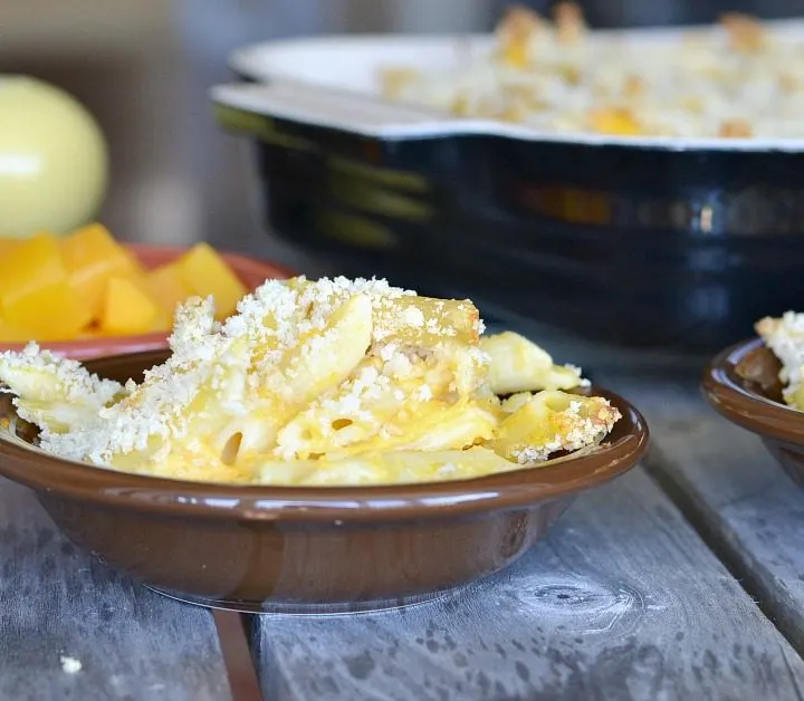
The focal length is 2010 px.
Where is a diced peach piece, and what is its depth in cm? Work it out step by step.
Pixel: (95, 263)
Opposite edges: (92, 224), (99, 313)
Size in the image = sqrt((99 - 92)^2 + (313 - 224)^2) = 89 px
Actual size ≈ 2.3 cm
Depth = focal length * actual size / size in the image = 2010 * 2.3 / 89 = 51.9 cm
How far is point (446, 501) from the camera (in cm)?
37.4
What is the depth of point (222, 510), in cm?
37.0
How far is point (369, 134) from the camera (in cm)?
50.5
